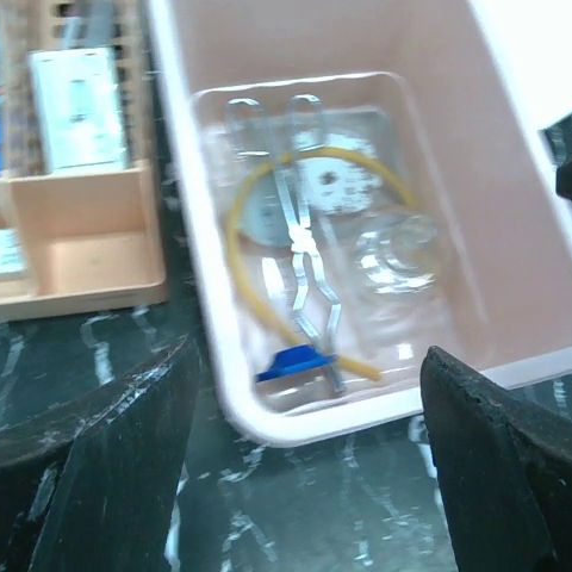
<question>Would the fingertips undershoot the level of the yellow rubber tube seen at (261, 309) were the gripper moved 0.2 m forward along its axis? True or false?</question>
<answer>false</answer>
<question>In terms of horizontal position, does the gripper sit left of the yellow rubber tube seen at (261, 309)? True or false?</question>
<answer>false</answer>
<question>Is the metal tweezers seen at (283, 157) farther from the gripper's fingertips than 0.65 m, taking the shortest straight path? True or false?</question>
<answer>false</answer>
